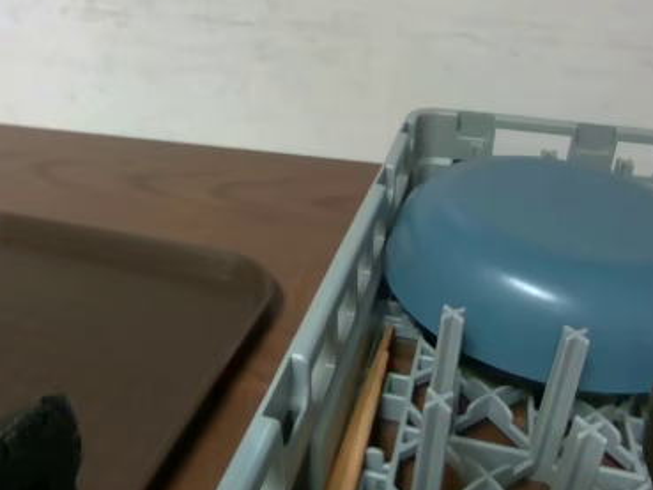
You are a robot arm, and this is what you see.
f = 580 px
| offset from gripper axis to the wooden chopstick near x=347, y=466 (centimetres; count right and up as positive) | -0.1, -14.1 |
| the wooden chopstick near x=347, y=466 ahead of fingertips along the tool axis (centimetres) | 12.7 |
